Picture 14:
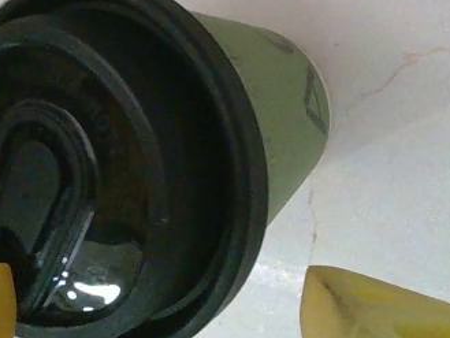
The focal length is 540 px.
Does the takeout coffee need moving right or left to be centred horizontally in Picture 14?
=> Right
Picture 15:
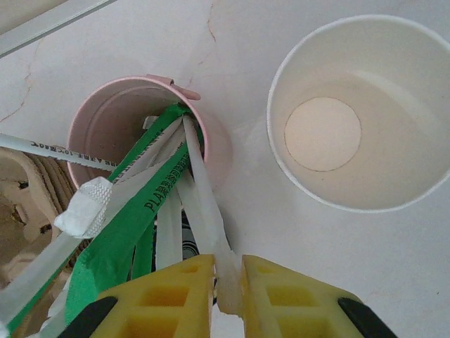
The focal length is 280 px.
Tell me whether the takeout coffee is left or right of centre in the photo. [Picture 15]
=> Right
